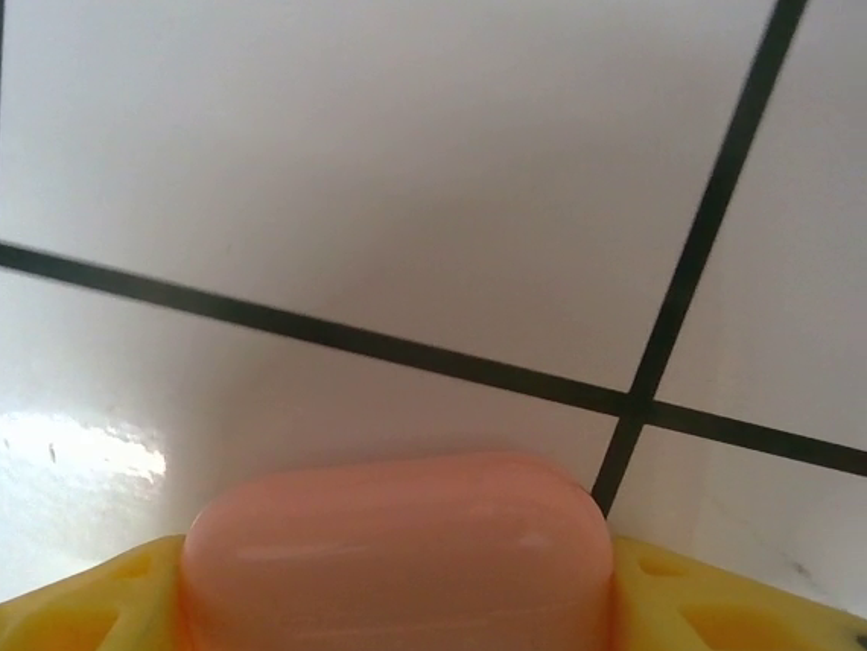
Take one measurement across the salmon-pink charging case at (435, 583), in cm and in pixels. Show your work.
True size ≈ 5.5 cm
Endpoints: (184, 583), (609, 583)
Size in the image = 609 - 184 = 425 px
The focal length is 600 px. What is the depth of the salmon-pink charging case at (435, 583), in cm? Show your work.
Depth = focal length * true size / size in the image = 600 * 5.5 / 425 = 7.8 cm
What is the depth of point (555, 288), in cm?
8.5
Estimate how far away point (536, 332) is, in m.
0.087
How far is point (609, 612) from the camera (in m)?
0.067
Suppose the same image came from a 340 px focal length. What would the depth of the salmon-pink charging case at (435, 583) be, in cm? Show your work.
Depth = focal length * true size / size in the image = 340 * 5.5 / 425 = 4.4 cm
